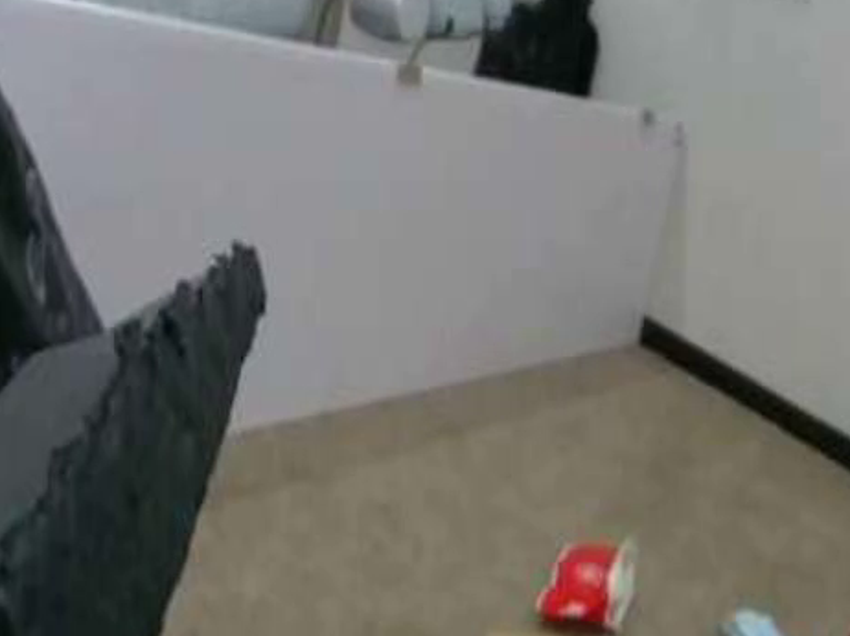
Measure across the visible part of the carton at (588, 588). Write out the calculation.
Physical size ≈ 11.2 cm
Endpoints: (543, 588), (633, 588)
Apparent size = 633 − 543 = 90 px
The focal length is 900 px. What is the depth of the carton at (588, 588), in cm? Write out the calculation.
Depth = focal length × physical size / apparent size = 900 × 11.2 / 90 = 112.0 cm
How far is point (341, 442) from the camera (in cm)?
126.6
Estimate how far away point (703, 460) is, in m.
1.614
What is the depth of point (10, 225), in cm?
30.6
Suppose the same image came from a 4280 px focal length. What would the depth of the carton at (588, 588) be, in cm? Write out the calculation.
Depth = focal length × physical size / apparent size = 4280 × 11.2 / 90 = 532.6 cm
